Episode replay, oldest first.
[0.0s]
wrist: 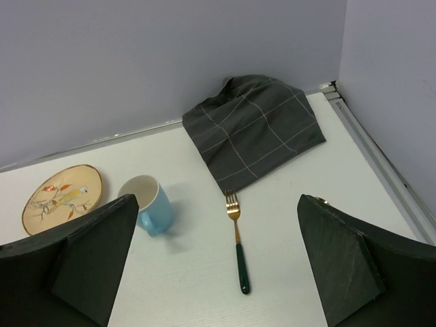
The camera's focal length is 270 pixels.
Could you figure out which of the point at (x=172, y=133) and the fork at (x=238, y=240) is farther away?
The point at (x=172, y=133).
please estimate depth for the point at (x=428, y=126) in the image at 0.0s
About 16.4 inches.
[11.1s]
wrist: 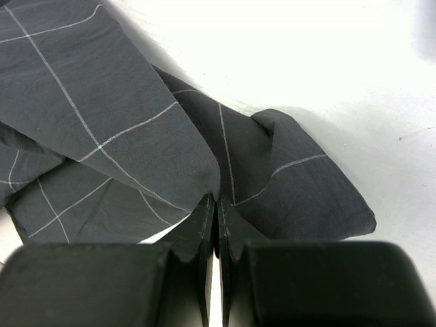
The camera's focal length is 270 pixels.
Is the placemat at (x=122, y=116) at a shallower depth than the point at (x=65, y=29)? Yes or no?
Yes.
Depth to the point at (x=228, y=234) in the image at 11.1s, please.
About 3.4 inches.
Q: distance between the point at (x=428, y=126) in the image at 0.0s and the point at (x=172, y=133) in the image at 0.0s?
About 21.2 inches.
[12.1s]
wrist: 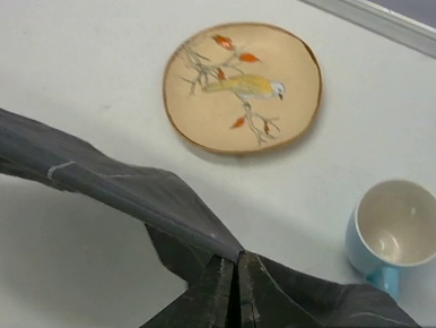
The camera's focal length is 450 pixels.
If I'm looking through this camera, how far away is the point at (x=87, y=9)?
About 26.3 inches.
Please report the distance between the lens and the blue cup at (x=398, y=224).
About 17.7 inches.
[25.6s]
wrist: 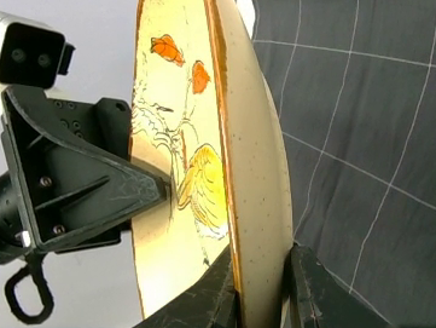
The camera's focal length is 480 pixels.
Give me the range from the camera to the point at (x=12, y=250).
About 13.6 inches.
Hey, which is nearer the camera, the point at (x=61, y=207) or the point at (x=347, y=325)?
The point at (x=347, y=325).
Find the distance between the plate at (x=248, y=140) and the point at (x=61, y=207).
About 7.7 inches.
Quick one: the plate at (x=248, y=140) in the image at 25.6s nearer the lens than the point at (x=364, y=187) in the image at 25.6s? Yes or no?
Yes.
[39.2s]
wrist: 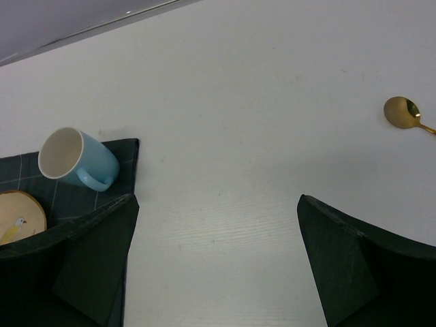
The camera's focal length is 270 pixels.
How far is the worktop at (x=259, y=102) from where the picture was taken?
About 16.8 inches.
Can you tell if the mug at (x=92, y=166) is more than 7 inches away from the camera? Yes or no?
Yes.
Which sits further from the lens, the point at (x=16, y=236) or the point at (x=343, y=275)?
The point at (x=16, y=236).
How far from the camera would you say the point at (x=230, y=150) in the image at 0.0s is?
About 24.0 inches.
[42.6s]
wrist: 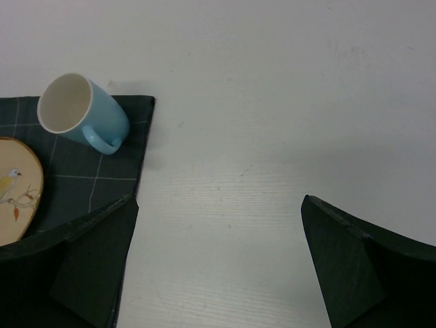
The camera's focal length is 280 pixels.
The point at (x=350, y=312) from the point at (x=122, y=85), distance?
About 17.4 inches.
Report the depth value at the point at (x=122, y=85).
About 17.5 inches.
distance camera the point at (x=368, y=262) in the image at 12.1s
About 15.3 inches.
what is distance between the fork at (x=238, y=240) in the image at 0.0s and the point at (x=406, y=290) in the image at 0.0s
About 16.6 inches.
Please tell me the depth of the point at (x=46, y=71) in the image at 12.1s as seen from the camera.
About 24.4 inches.
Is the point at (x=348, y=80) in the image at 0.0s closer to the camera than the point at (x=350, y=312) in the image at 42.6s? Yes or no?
No.
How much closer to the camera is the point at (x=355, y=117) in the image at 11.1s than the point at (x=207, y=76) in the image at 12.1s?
15.9 inches.
